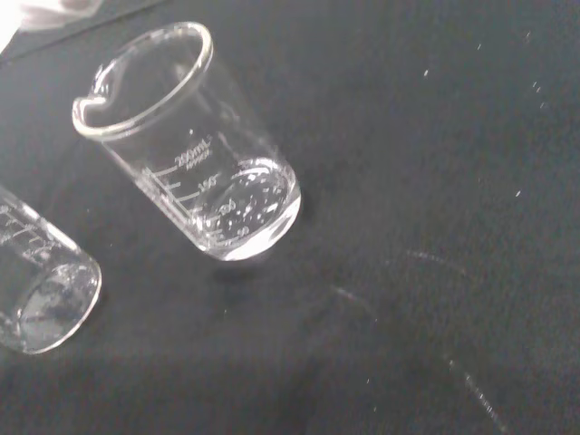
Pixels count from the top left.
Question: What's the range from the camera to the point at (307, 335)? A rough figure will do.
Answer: 23 cm

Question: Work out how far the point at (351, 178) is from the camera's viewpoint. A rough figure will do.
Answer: 28 cm

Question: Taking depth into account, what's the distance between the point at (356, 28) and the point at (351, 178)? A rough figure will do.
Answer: 13 cm

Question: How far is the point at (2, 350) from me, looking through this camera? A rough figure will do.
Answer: 31 cm

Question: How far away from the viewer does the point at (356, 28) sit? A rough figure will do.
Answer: 36 cm

